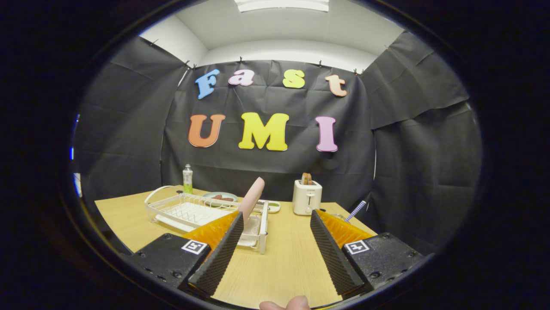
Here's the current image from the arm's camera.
camera-to-pixel (204,75) distance: 940 mm
pixel (246,96) z distance from camera: 978 mm
pixel (179,135) compared to pixel (385,205), nearer: Pixel (385,205)
line length pixel (234,190) to pixel (246,96): 835 mm
pixel (368,148) distance to camera: 951 mm
